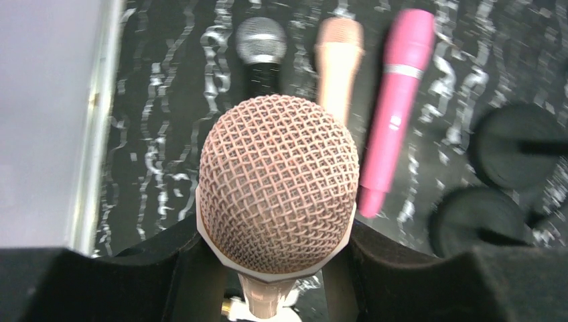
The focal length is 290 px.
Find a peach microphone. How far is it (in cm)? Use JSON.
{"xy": [277, 181], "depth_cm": 7.3}
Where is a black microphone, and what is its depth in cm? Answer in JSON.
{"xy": [261, 43], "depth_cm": 29.7}
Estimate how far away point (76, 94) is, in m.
0.345
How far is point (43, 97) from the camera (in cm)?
30.8
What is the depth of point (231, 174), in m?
0.074
